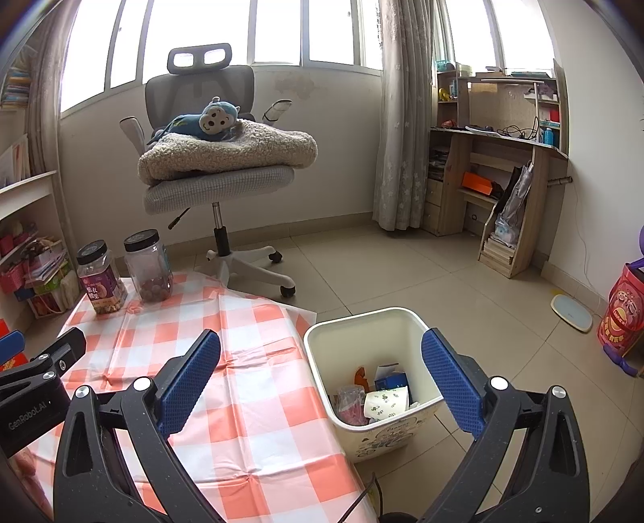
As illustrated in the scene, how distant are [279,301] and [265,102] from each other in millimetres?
1075

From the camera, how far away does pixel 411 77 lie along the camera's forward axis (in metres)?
1.061

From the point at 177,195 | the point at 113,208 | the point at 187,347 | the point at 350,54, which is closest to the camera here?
the point at 187,347

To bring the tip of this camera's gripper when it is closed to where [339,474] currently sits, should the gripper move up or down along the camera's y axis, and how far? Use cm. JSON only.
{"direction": "down", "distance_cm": 20.6}

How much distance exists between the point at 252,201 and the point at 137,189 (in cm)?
70.2

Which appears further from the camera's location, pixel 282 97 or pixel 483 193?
pixel 483 193

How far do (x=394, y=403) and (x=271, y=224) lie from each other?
1.271 meters

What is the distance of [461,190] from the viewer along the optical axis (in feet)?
4.555

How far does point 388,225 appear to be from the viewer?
1482 millimetres

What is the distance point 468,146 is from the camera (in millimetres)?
1316

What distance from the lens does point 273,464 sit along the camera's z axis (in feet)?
0.713

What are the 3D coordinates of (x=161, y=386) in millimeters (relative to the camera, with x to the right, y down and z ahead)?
(-56, 43, 65)

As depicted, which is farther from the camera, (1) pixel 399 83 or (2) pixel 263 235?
(2) pixel 263 235

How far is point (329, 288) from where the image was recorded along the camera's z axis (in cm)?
103.4

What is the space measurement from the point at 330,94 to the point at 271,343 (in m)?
1.445

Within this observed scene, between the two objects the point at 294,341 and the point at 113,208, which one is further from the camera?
the point at 113,208

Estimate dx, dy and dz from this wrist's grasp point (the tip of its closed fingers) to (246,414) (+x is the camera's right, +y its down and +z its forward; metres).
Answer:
(-0.103, 0.169, 0.152)

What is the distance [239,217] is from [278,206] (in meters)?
0.243

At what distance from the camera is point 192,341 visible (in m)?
0.404

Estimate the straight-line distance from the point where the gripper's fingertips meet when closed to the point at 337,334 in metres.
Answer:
0.347

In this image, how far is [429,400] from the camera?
1.329ft

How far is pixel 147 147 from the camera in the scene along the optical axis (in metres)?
0.716

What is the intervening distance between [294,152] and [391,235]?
100.5cm

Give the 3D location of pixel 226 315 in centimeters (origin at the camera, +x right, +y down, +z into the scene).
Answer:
(-19.2, 10.5, 46.8)

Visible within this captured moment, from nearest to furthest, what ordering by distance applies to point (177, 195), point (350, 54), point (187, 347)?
point (187, 347)
point (177, 195)
point (350, 54)

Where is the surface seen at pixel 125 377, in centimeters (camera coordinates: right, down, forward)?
(-34.6, 20.0, 29.9)

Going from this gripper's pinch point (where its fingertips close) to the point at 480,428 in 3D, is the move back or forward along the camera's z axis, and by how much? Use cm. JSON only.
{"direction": "back", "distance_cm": 7.5}
